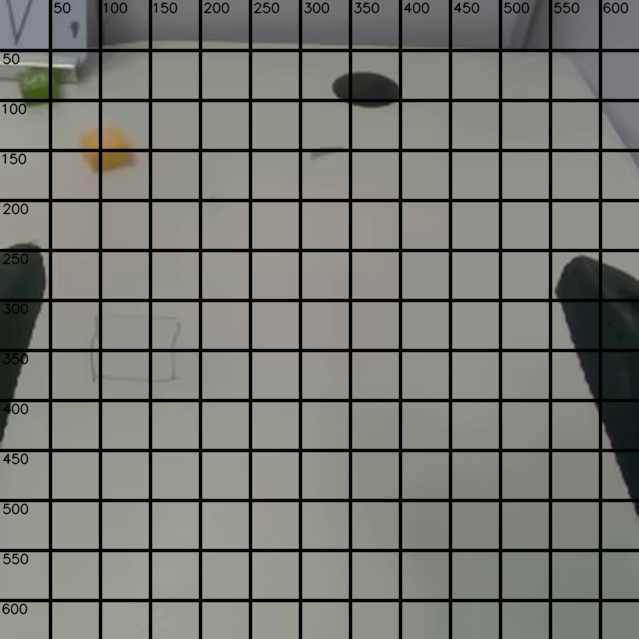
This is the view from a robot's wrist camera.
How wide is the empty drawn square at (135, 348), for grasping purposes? 4.7 cm
